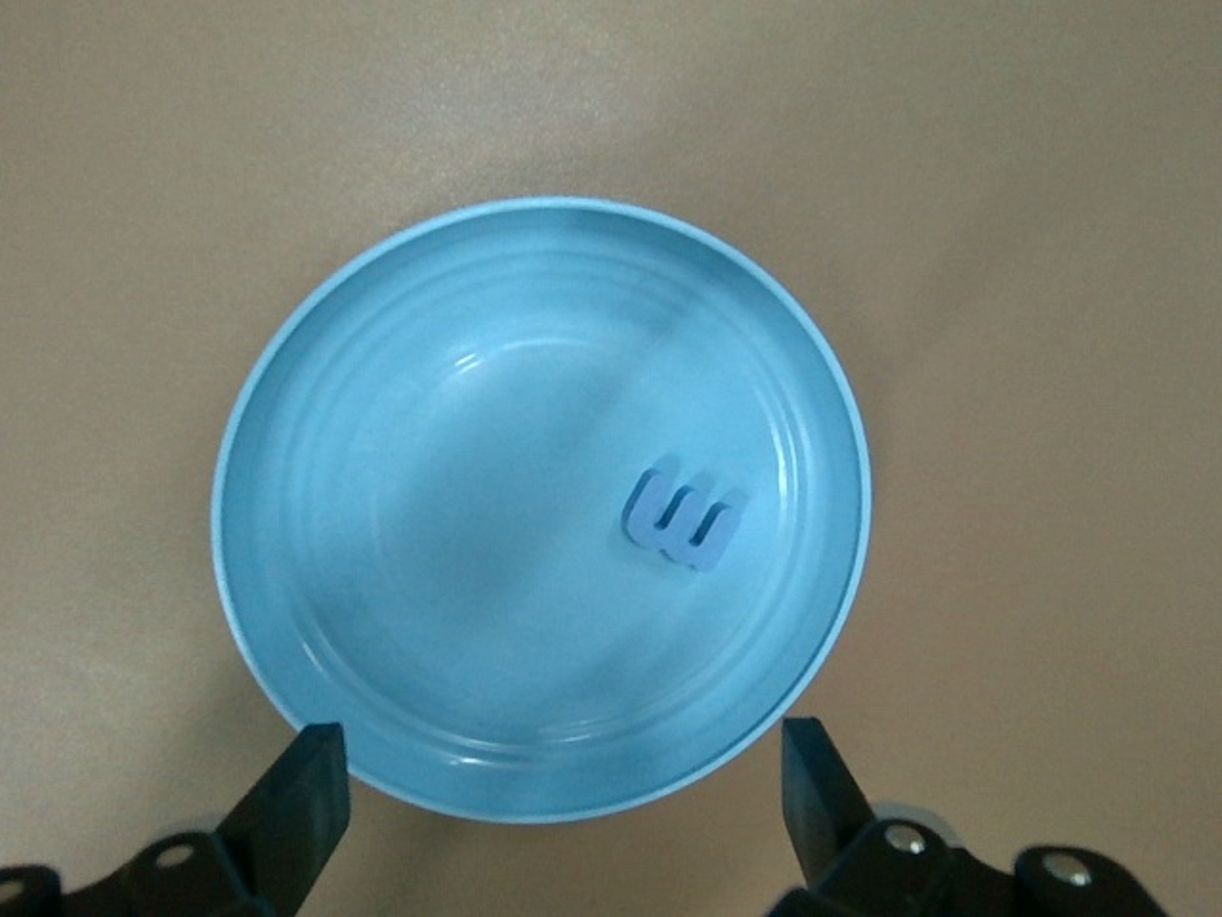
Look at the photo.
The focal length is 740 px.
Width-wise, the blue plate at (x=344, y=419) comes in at 19 centimeters.
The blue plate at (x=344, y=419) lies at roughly 22 centimeters from the camera.
